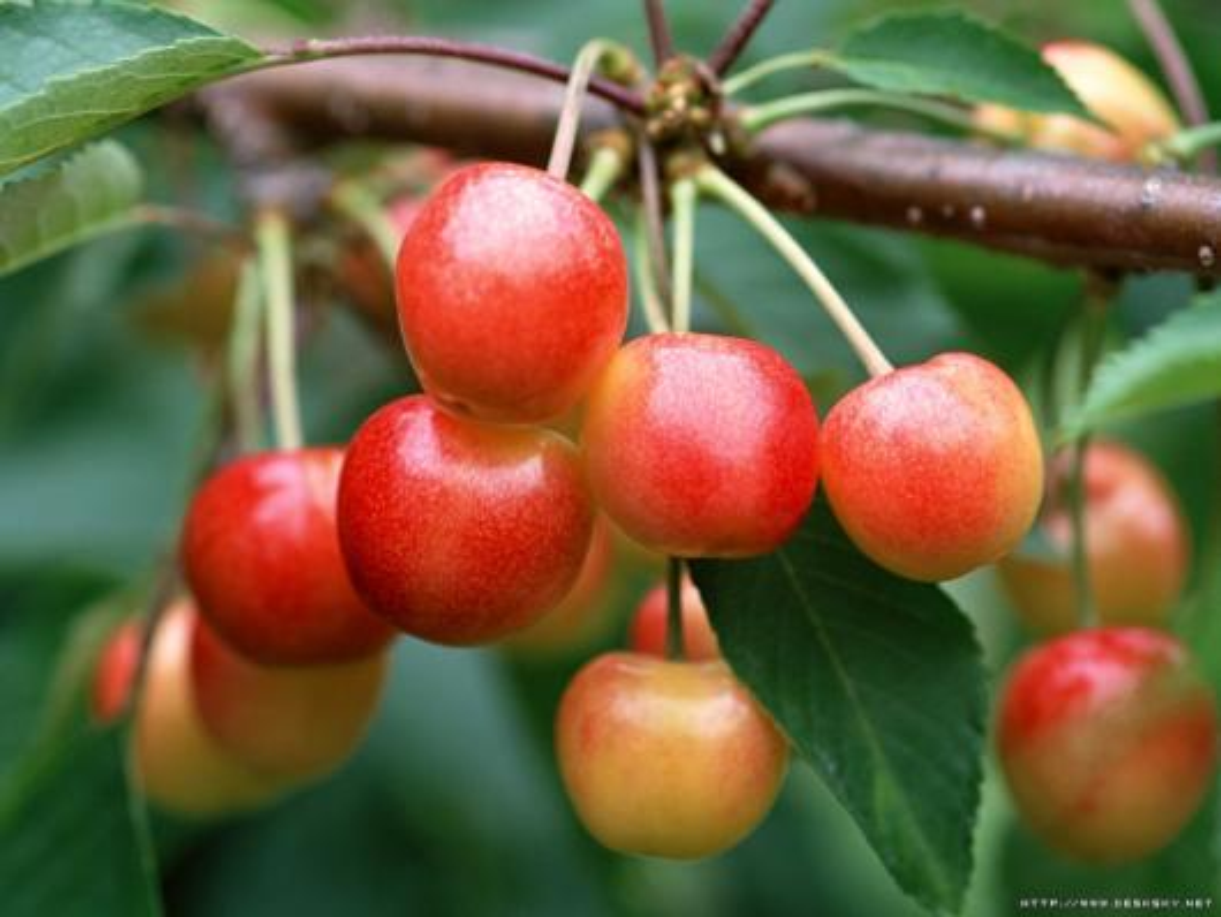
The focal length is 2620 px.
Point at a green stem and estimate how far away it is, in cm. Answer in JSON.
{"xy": [865, 100], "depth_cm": 27.9}
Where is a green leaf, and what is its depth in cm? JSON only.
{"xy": [952, 63], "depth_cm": 26.0}
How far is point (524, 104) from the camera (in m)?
0.31
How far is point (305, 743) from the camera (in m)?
0.28
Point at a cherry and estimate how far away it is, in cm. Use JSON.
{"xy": [510, 293], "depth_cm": 21.7}
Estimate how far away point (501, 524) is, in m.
0.23
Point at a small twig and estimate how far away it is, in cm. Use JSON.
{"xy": [448, 49], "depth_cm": 24.1}
